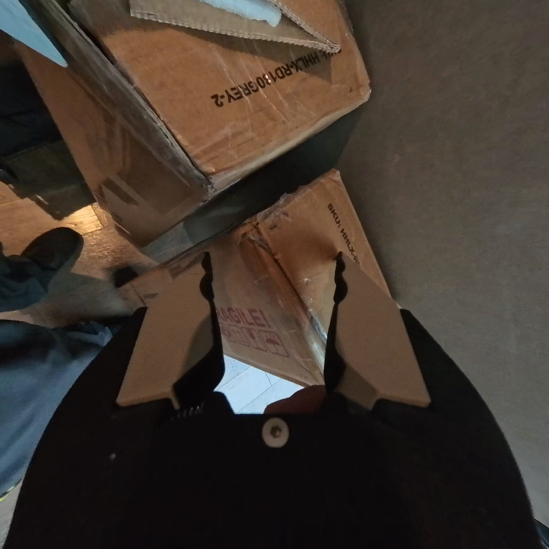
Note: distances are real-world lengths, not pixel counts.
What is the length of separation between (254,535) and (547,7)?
0.189 m

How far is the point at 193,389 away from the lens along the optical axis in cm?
6.6

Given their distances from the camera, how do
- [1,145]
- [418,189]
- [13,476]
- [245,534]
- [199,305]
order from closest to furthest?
1. [245,534]
2. [199,305]
3. [418,189]
4. [13,476]
5. [1,145]

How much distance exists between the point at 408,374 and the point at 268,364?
0.496 ft

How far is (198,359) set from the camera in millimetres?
69

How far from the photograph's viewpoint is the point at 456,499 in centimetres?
4.1

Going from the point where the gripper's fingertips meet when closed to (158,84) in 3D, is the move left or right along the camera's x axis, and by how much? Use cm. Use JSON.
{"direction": "left", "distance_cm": 4.7}

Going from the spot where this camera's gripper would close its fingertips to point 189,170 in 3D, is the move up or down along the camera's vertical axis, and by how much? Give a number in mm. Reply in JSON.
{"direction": "up", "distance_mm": 31}

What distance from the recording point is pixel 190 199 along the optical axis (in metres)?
0.124

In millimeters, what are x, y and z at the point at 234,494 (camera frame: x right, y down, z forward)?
(-7, 39, 41)

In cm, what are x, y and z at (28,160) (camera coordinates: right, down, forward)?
(-77.3, -35.8, 72.4)

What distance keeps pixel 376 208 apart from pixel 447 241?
56mm

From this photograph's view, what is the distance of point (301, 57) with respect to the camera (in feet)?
0.407

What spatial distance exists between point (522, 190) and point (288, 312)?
5.30 inches

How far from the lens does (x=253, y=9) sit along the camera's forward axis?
0.319 ft

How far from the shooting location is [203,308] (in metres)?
0.089

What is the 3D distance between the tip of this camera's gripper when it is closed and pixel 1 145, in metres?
0.884

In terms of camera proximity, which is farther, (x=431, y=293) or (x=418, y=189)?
(x=431, y=293)

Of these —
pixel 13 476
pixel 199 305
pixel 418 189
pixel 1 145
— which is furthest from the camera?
pixel 1 145

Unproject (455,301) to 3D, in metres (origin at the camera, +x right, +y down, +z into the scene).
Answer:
(0.132, 0.020, 0.168)

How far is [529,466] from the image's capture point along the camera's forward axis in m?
0.178

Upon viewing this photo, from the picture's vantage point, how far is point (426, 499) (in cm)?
4.1

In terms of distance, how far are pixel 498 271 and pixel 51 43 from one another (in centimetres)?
22.8

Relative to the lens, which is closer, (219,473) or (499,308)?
(219,473)

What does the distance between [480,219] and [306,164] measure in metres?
0.149

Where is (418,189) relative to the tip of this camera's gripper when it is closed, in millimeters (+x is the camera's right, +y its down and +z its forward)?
(97, -43, 2)

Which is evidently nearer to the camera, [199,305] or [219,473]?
[219,473]
